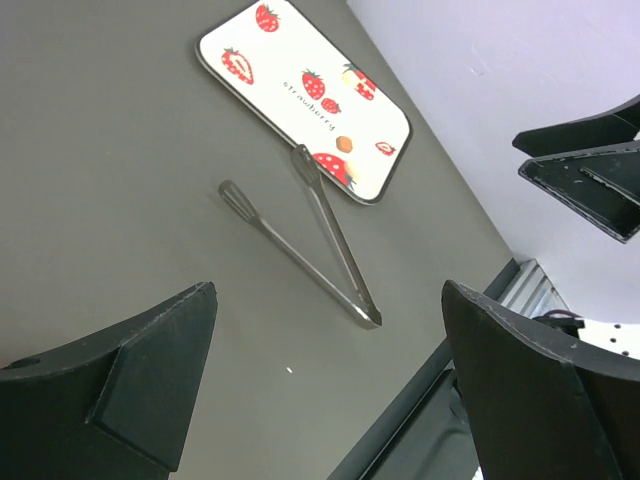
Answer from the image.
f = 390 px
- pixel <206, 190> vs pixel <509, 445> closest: Pixel <509, 445>
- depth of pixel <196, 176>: 47.5 centimetres
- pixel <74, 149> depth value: 40.9 centimetres
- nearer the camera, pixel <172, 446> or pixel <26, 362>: Pixel <26, 362>
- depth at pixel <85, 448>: 7.2 centimetres
